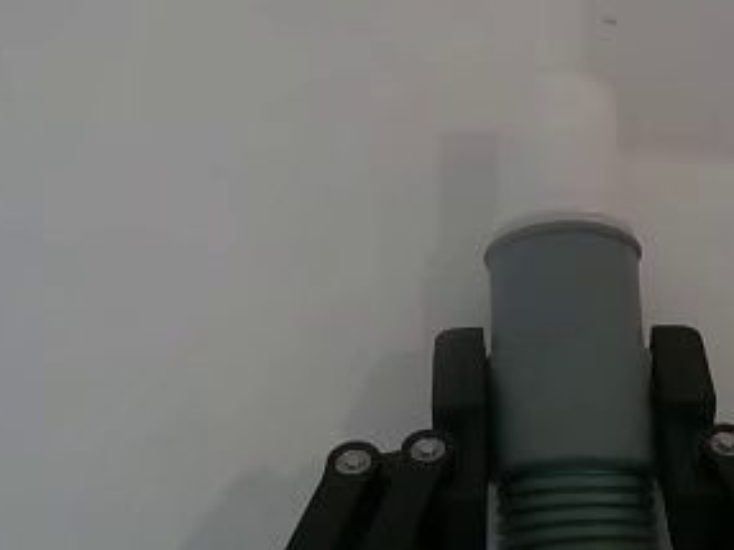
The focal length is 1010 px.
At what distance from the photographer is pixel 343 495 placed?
14.2 centimetres

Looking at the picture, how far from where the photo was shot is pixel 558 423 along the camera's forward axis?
0.475ft

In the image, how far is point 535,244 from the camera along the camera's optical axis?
15.5cm

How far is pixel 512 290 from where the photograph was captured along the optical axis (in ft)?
0.508

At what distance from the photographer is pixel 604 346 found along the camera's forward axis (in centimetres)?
14.7

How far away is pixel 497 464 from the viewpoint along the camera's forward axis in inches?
5.85

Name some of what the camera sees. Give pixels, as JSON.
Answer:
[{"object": "table", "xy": [103, 144]}]

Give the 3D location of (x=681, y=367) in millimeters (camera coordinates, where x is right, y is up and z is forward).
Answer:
(47, -14, 148)

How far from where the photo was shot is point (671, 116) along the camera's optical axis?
18.3cm

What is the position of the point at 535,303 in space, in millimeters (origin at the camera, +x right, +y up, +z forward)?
(26, -4, 152)

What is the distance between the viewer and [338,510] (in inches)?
5.48
